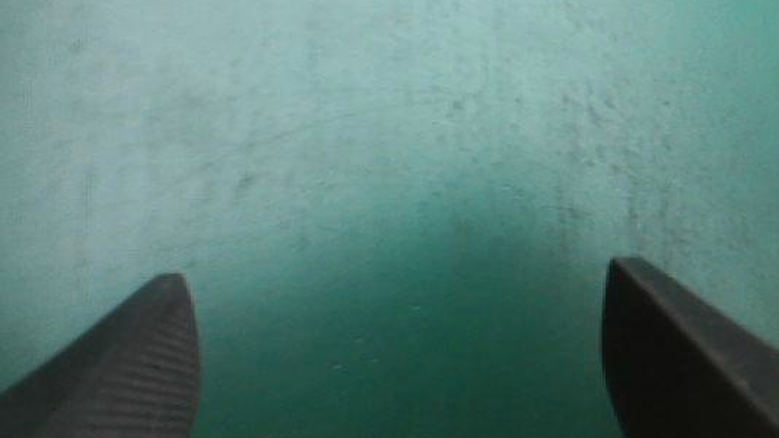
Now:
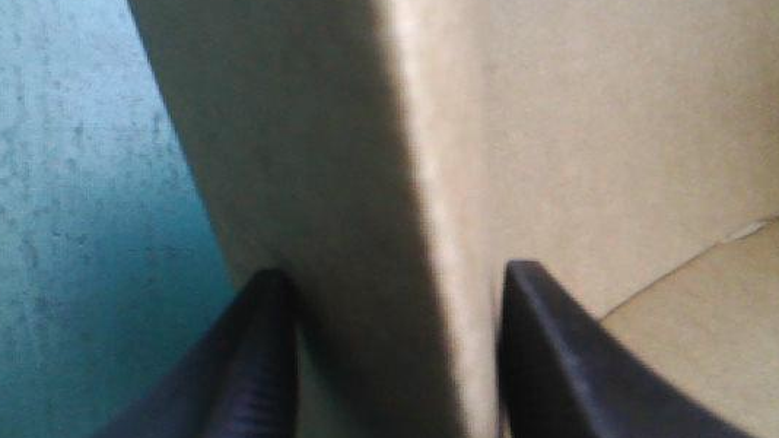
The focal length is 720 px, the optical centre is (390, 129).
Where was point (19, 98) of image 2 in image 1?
[483, 68]
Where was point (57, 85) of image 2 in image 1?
[507, 61]
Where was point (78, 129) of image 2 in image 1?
[518, 99]
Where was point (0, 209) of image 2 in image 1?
[476, 157]
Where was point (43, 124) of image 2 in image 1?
[497, 92]
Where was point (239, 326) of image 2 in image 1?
on the gripper
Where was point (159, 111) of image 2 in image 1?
[566, 94]
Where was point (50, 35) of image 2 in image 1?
[499, 18]
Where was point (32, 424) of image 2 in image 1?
[504, 337]
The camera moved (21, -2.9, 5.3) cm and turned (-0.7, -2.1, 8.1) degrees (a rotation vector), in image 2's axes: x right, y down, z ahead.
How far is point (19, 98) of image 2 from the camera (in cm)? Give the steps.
In image 1: (483, 68)
Lens distortion: small
Without the rotation = (483, 68) rotated by (0.7, 2.1, -8.1) degrees = (500, 44)
Shift in x = 500 - 19 = 481 px
Pixels from centre = 500 - 390 = 110 px
Depth = (focal length * move right - pixels from centre * move ahead) / shift = (720 * 21 - 110 * 5.3) / 481 = (15120 - 583) / 481 = 14537 / 481 = 30.2 cm
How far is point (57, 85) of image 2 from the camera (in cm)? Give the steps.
In image 1: (507, 61)
Lens distortion: small
Without the rotation = (507, 61) rotated by (0.7, 2.1, -8.1) degrees = (523, 34)
Shift in x = 523 - 57 = 466 px
Pixels from centre = 523 - 390 = 133 px
Depth = (focal length * move right - pixels from centre * move ahead) / shift = (720 * 21 - 133 * 5.3) / 466 = (15120 - 704.9) / 466 = 14415.1 / 466 = 30.9 cm
